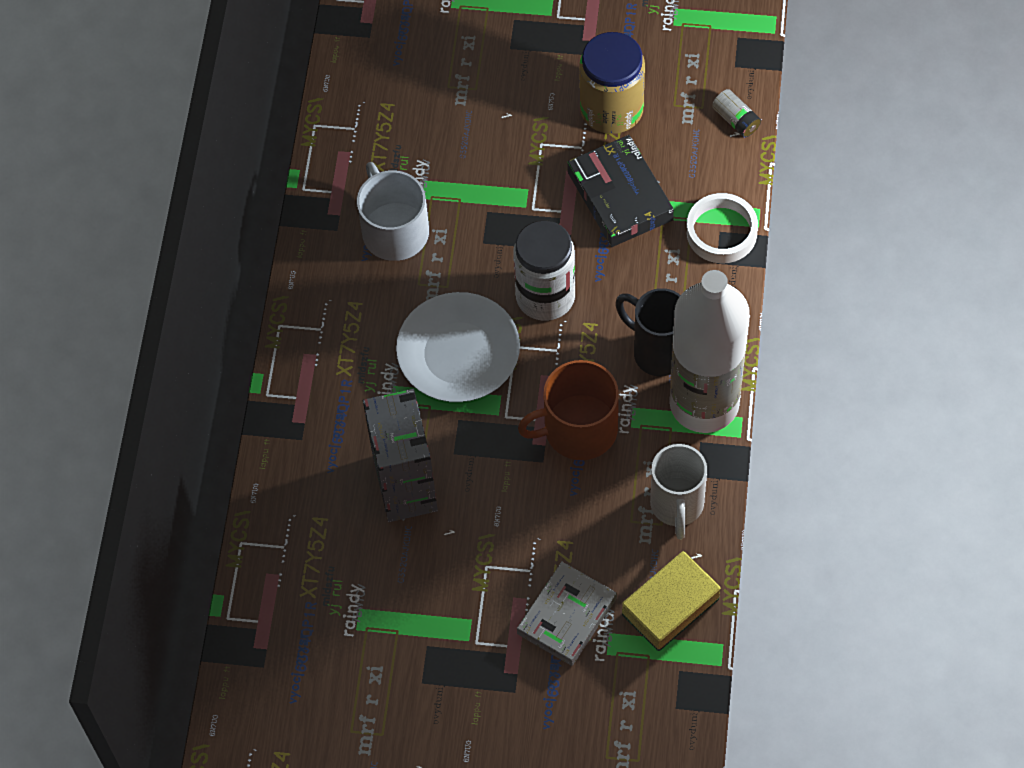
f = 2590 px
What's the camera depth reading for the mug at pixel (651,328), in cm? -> 329 centimeters
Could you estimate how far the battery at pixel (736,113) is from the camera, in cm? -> 341 centimeters
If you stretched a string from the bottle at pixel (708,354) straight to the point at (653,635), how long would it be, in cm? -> 34 centimeters
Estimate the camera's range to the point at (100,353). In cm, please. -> 411 centimeters
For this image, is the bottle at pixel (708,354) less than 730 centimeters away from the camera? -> yes
